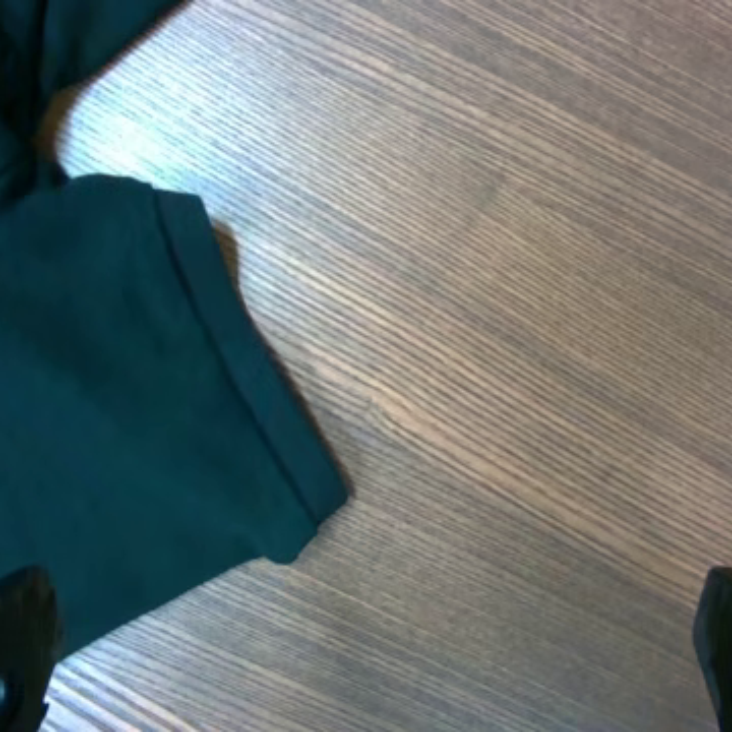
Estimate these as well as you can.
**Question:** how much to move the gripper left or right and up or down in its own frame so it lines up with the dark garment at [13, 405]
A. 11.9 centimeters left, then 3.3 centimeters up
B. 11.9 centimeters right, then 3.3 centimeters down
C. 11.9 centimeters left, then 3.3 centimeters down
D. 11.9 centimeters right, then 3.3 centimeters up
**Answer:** C

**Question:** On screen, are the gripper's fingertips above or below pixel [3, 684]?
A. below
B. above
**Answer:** B

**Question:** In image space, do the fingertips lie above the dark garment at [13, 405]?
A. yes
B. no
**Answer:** B

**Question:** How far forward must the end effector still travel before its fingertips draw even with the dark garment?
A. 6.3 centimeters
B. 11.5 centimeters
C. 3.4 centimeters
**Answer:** B

